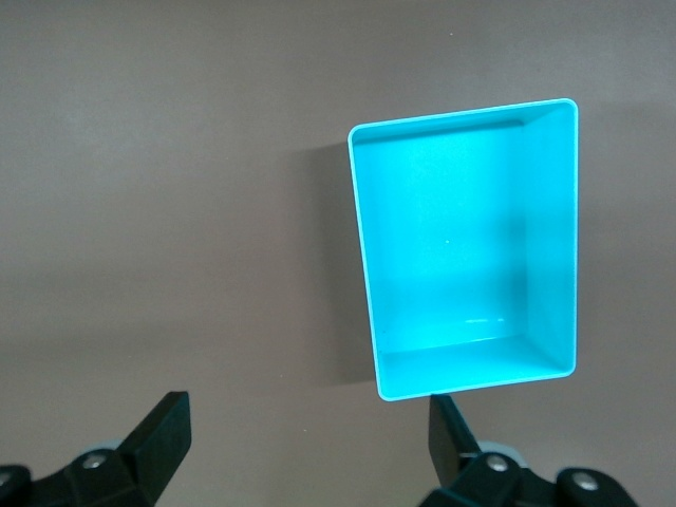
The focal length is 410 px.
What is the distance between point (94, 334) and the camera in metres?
0.559

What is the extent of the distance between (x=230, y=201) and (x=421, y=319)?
30.4 cm

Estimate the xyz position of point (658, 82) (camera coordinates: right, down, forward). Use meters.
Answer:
(0.403, -0.219, 0.514)

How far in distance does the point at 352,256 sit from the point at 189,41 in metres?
0.329

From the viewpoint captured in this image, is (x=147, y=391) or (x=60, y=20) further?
(x=147, y=391)

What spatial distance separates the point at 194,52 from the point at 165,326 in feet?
1.169

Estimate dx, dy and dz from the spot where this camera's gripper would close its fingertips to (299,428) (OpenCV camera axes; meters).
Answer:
(-0.050, 0.195, 0.436)

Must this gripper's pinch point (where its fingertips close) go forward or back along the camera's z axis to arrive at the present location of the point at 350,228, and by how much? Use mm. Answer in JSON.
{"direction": "forward", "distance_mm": 376}

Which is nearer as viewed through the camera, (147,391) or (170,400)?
(170,400)

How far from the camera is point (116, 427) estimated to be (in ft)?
1.934

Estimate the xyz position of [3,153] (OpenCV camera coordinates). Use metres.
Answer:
(-0.420, -0.127, 0.505)

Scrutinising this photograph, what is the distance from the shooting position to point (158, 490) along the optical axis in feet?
0.411

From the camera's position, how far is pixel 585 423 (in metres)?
0.616

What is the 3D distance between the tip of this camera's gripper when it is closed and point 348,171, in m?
0.397

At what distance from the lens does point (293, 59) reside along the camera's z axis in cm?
49.3

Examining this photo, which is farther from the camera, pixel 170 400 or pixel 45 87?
pixel 45 87

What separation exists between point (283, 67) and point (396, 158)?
0.586ft

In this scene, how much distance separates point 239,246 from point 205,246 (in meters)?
0.044

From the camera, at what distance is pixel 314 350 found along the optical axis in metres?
0.575

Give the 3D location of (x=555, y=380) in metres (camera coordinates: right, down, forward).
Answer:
(0.317, 0.185, 0.599)

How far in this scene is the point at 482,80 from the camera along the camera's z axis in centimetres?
50.6

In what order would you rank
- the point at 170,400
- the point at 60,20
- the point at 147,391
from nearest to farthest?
the point at 170,400, the point at 60,20, the point at 147,391

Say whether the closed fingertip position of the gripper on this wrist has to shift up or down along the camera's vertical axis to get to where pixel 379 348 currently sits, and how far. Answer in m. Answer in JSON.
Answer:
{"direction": "down", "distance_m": 0.071}

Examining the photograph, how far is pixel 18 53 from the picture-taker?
48.2 centimetres

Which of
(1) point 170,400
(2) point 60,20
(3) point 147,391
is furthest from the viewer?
(3) point 147,391

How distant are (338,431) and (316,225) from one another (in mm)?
309

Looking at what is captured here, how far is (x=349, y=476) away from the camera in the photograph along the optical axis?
2.035 feet
